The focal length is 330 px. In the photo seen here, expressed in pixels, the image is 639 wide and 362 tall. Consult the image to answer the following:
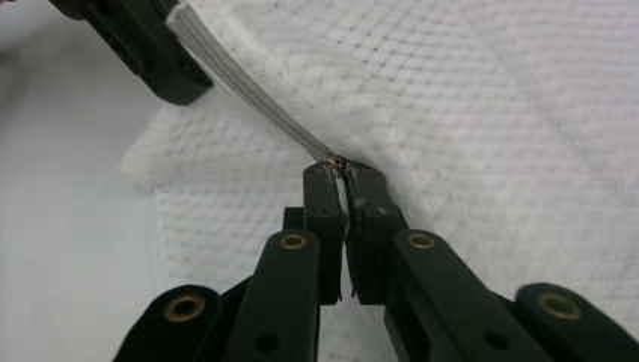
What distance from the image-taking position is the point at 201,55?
11.0cm

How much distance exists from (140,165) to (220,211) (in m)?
0.050

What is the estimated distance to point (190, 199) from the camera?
150 mm

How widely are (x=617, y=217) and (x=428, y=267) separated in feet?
0.296

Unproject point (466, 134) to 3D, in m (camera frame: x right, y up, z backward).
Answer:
(0.058, 0.018, -0.128)

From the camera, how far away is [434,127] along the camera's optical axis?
0.419 feet

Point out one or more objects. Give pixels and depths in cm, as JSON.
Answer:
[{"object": "tape", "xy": [249, 97], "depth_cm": 9.8}]

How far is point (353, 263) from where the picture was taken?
8.2 centimetres

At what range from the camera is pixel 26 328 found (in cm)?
14.6

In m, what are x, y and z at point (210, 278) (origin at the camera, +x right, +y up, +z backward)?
(-0.044, -0.039, -0.132)

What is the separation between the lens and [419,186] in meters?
0.098

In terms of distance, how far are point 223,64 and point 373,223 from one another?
7.3cm

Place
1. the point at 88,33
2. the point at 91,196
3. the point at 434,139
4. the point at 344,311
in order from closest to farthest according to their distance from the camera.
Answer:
1. the point at 344,311
2. the point at 434,139
3. the point at 91,196
4. the point at 88,33

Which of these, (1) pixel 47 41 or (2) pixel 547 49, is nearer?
(2) pixel 547 49

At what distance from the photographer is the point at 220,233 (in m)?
0.136

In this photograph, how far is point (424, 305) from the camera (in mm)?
55

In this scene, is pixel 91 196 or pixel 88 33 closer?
pixel 91 196

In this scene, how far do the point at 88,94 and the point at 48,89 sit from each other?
32mm
